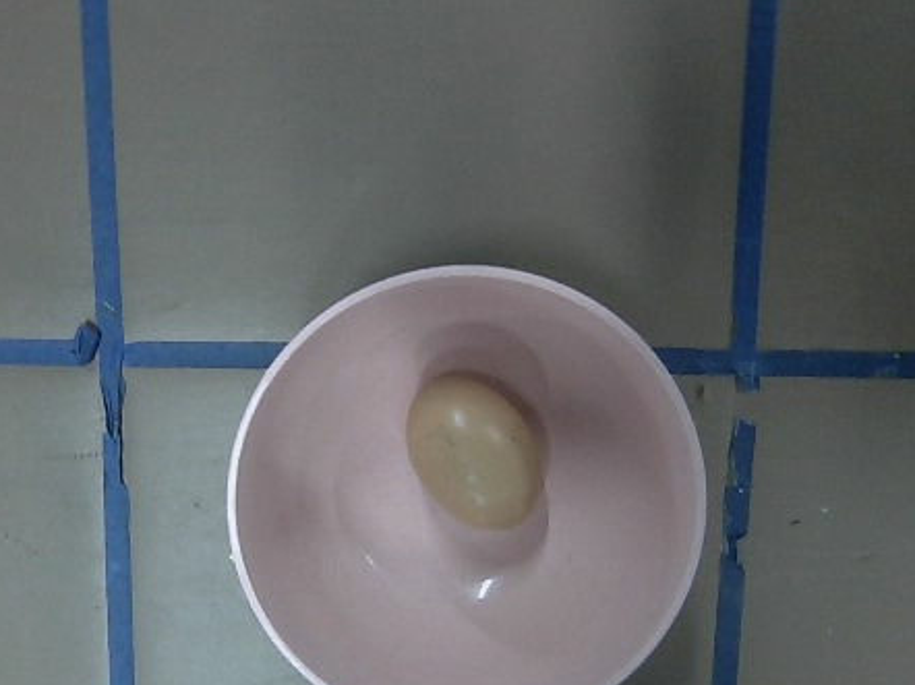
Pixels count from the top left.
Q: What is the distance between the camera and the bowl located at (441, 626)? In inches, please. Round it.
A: Measured from the camera, the bowl located at (441, 626) is 14 in away.
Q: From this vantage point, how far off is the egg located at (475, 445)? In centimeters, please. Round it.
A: The egg located at (475, 445) lies at roughly 32 cm from the camera.
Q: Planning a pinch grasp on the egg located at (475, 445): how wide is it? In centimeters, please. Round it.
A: The egg located at (475, 445) is roughly 5 cm across.
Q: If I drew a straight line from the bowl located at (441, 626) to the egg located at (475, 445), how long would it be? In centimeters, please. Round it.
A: The estimated distance from the egg located at (475, 445) to the bowl located at (441, 626) is 7 cm.
